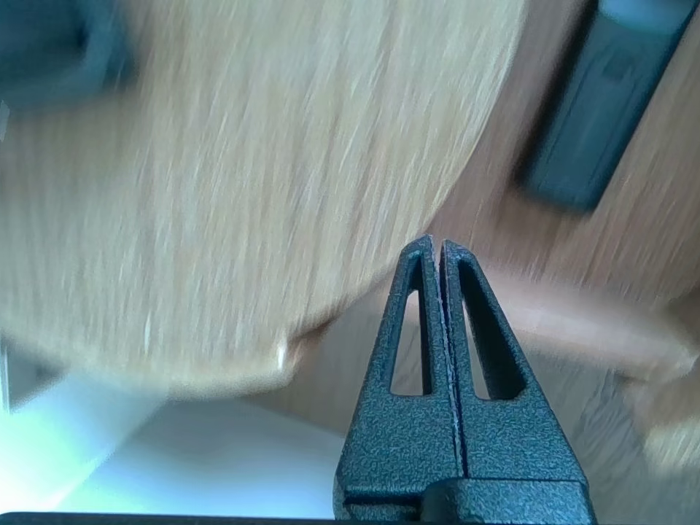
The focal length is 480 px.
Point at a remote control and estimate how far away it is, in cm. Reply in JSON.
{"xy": [597, 123], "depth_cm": 24.2}
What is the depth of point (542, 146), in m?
0.254
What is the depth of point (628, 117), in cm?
23.9
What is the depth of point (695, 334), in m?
0.249
